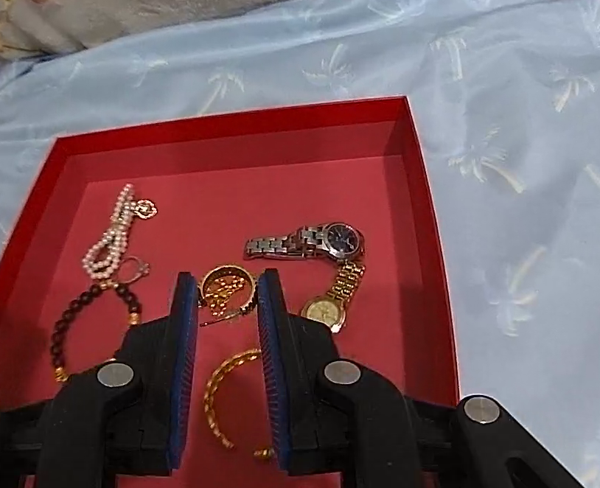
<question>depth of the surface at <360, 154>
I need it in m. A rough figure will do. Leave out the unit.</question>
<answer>0.29</answer>
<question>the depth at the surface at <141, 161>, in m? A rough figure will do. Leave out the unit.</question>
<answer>0.30</answer>
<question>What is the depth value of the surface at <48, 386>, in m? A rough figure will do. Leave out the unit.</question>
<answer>0.23</answer>
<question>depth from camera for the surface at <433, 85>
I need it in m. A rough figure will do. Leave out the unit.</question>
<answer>0.29</answer>
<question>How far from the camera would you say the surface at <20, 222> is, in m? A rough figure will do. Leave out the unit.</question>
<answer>0.25</answer>
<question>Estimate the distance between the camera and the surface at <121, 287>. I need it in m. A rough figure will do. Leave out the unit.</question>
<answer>0.26</answer>
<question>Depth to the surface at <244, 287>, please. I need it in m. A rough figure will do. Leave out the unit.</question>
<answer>0.26</answer>
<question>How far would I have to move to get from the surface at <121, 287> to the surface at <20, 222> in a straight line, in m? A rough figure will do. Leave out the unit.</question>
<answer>0.08</answer>
